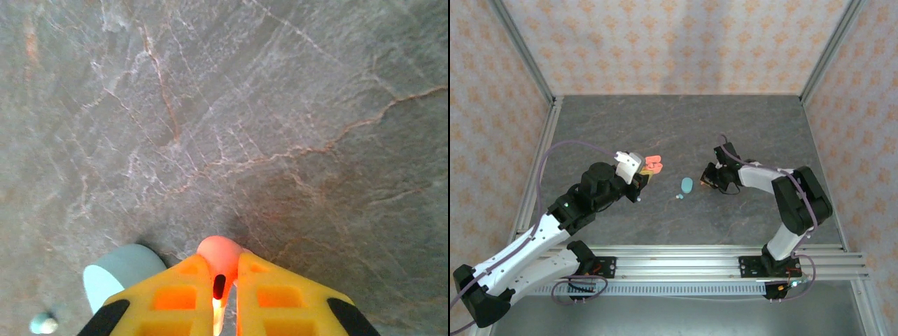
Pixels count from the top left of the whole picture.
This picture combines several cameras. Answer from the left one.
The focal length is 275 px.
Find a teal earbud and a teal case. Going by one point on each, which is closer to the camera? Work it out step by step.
Teal earbud: pixel (43, 323), depth ~ 24.5 cm
Teal case: pixel (122, 274), depth ~ 11.2 cm
Depths: 11.2 < 24.5
Answer: teal case
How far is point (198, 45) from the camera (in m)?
0.085
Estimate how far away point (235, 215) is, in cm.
9.8
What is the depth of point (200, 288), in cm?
6.8
